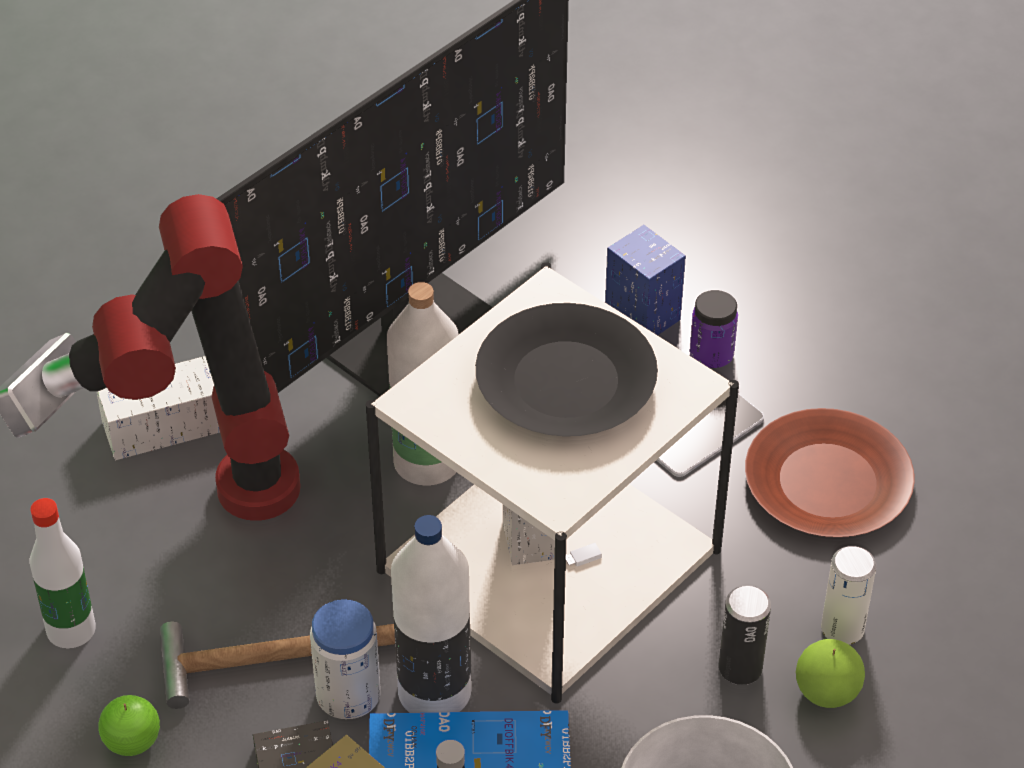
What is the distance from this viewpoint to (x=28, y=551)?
296.3cm

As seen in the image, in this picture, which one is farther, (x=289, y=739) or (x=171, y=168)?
(x=171, y=168)

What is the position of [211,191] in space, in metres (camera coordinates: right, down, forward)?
(-0.435, -0.279, 3.412)

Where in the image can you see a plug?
(584,555)

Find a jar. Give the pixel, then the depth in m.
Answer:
[345,659], 2.699 m

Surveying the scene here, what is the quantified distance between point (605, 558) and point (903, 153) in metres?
0.90

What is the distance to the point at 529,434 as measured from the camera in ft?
8.81

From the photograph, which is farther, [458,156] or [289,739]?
[458,156]

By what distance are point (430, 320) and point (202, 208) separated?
12.93 inches

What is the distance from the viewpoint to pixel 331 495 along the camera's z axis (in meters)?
3.03

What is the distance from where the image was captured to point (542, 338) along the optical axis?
2.78 metres

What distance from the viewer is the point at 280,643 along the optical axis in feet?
9.30

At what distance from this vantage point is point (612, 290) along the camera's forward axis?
3.20 meters

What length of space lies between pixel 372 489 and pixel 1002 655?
31.05 inches

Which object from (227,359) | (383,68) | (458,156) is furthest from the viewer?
(383,68)

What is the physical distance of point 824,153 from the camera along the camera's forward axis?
347.0 cm

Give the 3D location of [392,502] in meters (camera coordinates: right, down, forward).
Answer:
(-0.153, 0.152, 3.018)

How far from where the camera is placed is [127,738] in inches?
106.86

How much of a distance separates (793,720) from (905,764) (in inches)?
5.51
